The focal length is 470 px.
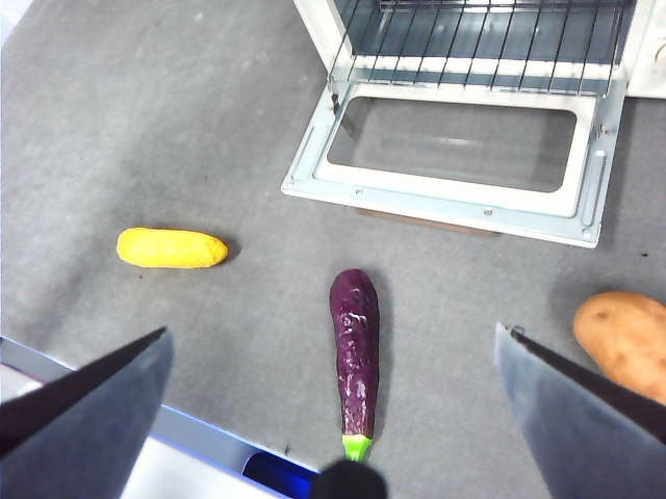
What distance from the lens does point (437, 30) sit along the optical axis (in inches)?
20.13

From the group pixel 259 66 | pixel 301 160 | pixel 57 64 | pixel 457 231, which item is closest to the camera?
pixel 457 231

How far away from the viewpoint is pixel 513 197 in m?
0.403

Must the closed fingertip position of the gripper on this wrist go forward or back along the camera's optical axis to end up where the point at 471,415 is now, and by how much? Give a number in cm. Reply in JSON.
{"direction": "forward", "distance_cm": 25.5}

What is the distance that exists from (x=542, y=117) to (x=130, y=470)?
0.475 metres

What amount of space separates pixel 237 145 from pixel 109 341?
27.1 cm

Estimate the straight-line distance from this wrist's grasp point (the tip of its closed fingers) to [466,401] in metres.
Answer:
0.299

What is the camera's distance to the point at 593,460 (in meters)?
0.093

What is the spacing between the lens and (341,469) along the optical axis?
0.090 meters

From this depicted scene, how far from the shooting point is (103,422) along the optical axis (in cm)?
9.5

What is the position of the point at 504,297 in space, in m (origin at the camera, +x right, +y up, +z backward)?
(0.144, -0.044, -0.416)

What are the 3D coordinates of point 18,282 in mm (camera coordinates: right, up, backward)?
(-415, -44, -605)

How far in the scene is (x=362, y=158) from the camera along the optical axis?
51.7 cm

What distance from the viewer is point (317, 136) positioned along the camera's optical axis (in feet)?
1.616

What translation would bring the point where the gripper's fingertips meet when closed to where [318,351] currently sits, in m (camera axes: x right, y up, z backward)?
(-0.021, -0.074, -0.317)

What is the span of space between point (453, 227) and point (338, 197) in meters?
0.115

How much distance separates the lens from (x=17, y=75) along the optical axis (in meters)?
0.782

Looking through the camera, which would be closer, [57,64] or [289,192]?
[289,192]

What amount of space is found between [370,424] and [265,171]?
1.009ft

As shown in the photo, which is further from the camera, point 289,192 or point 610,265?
point 289,192

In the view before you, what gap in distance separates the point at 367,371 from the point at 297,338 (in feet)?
0.304

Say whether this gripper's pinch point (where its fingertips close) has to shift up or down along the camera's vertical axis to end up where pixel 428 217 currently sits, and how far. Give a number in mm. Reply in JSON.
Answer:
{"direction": "up", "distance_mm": 53}

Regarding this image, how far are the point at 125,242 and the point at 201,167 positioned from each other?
130 mm

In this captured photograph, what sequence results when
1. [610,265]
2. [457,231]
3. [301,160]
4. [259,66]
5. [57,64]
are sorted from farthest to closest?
[57,64], [259,66], [301,160], [457,231], [610,265]

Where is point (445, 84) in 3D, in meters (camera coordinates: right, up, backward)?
(0.104, 0.163, -0.469)

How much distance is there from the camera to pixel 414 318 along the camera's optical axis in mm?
434

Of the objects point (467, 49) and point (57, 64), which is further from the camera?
point (57, 64)
